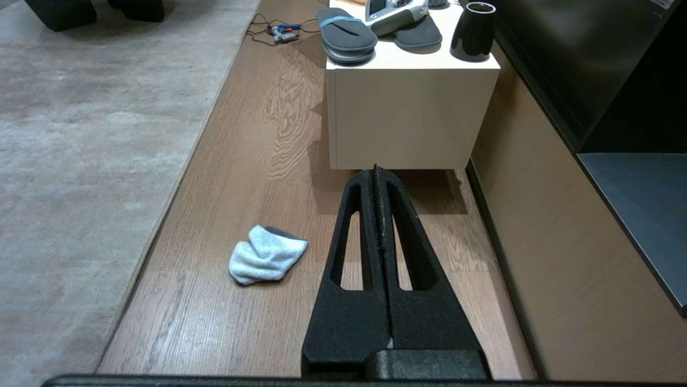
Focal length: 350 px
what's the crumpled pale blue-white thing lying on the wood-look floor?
it looks like a small cloth, maybe a sock or a rag.
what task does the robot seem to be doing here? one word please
tidying
How far is the cloth @ (x=266, y=262) from me, looking through this camera in centimeters? Reply in plain English.
The cloth @ (x=266, y=262) sits about 82.3 centimeters away.
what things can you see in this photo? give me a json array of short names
["black gripper", "crumpled cloth", "wood-look floor", "grey floor area", "white cabinet", "black cup", "slippers", "cables"]
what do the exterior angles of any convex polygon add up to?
they always add up to 360 degrees, taking one at each corner.
Let me know the depth of the floor @ (x=252, y=162). [centimeters] Reply in plain English.
It's 113.3 centimeters away.
